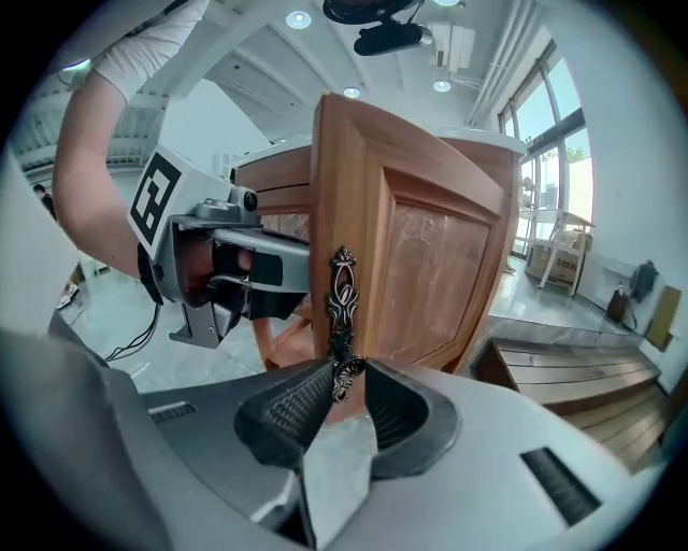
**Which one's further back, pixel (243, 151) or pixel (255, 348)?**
Pixel (243, 151)

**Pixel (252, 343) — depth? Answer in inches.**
32.0 in

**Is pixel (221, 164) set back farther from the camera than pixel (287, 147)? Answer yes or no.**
Yes

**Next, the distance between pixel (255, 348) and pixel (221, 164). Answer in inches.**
160.9 in

